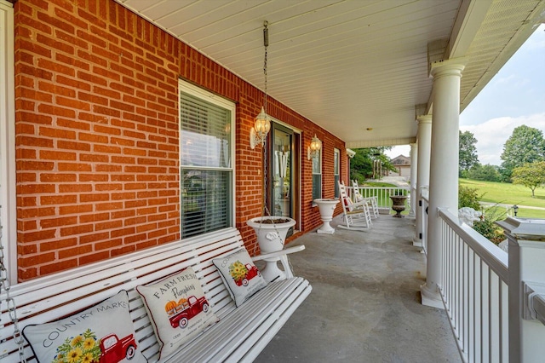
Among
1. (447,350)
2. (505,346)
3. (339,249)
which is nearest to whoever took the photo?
(505,346)

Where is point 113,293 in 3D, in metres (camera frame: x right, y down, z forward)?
(-0.91, 0.64, 1.45)

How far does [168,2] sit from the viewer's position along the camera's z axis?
1789 mm

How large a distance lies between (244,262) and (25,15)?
2079 millimetres

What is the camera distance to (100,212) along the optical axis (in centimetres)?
172

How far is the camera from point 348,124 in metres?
6.05

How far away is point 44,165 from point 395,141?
28.6 feet

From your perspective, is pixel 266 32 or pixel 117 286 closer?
pixel 117 286

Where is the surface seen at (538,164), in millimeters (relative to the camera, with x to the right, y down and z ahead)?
(2201, -144, 2086)

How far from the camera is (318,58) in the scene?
2.61 m

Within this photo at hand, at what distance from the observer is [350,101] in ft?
13.6

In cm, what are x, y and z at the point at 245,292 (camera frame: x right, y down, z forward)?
(-20, 85, 192)

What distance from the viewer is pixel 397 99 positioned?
3971mm

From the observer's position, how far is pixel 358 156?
58.3 ft

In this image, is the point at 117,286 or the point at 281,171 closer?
the point at 117,286

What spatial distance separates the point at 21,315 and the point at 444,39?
3.35 metres

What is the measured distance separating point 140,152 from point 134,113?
0.99ft

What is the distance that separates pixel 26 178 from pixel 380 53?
2.91 metres

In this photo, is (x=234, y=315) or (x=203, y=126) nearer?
(x=234, y=315)

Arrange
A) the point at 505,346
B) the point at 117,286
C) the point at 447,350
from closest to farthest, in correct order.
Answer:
the point at 505,346 < the point at 117,286 < the point at 447,350

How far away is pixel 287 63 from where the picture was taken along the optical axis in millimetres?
2756

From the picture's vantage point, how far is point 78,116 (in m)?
1.61

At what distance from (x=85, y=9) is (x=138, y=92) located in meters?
0.56
